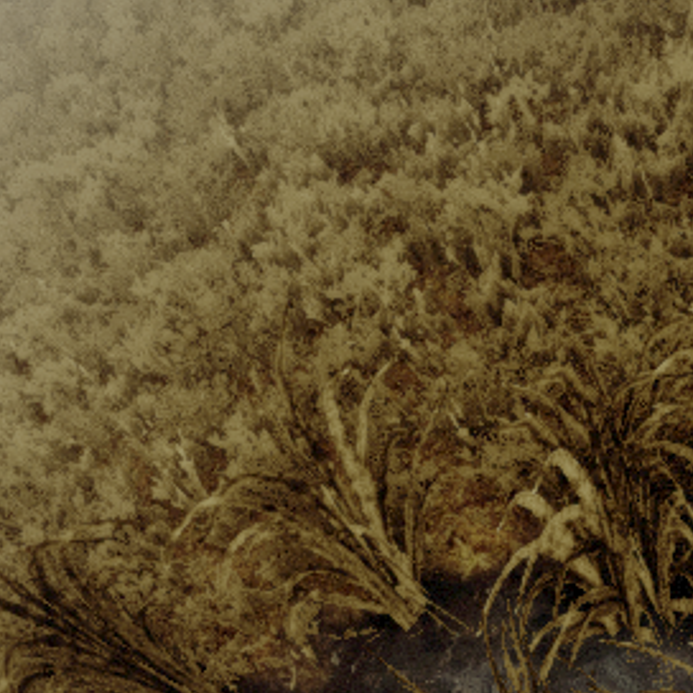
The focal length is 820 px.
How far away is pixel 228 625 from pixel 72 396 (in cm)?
267

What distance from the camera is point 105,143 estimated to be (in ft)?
25.4

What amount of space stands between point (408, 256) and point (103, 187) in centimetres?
360

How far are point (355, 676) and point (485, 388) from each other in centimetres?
166

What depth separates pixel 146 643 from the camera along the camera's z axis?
3.57m

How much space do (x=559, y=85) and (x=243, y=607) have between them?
4.11 metres

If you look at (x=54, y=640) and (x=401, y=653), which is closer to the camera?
(x=54, y=640)

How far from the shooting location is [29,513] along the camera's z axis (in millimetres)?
5073

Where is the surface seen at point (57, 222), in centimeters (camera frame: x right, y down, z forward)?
(-266, -110, 732)

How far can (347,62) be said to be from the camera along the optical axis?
23.1 feet

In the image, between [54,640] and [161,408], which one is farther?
[161,408]

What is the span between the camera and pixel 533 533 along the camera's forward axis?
4.18 m

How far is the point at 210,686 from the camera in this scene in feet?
13.2

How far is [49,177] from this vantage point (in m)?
7.84

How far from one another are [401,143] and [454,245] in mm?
1635

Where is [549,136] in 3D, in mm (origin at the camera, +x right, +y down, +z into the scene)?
(1345, -1403, 5943)

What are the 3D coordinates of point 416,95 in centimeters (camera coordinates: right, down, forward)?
(50, -190, 662)

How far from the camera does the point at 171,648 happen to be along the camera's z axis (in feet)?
14.6

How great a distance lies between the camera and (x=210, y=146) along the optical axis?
7282 millimetres

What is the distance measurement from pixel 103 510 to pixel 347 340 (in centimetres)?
190

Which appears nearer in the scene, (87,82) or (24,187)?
(24,187)

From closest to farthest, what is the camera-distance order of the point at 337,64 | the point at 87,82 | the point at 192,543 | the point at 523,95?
the point at 192,543
the point at 523,95
the point at 337,64
the point at 87,82

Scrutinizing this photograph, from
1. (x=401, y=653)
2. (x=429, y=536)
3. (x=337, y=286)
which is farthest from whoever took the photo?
(x=337, y=286)
